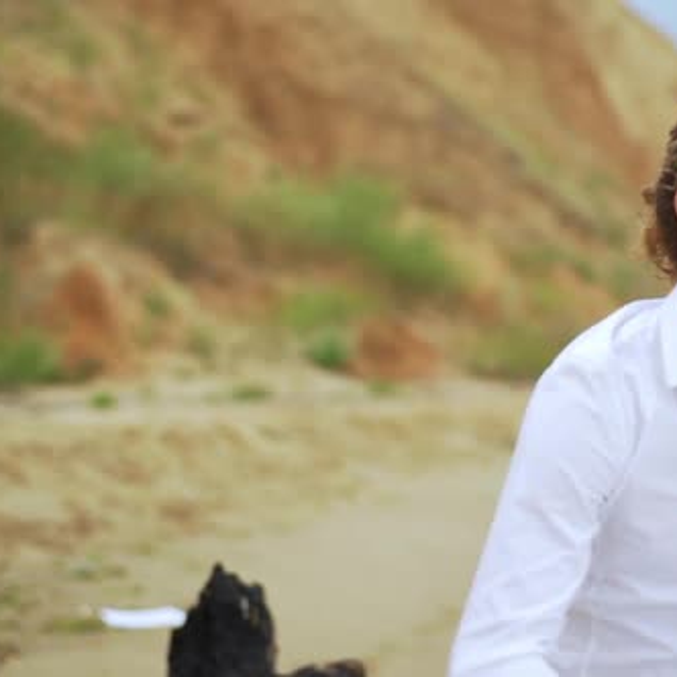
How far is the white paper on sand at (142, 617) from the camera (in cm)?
493.8
